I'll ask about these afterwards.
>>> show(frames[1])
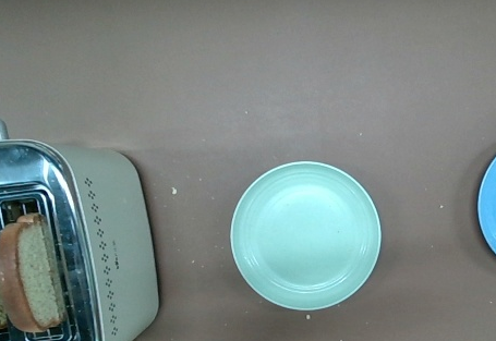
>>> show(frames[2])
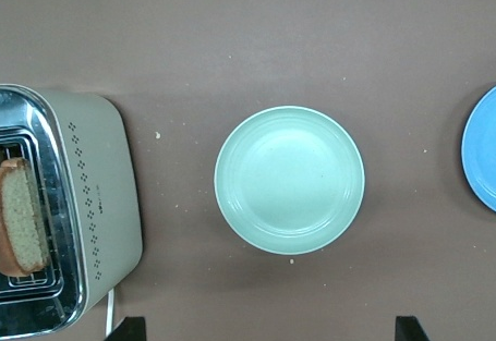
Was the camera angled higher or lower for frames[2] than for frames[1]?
lower

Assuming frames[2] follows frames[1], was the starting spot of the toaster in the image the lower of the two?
yes

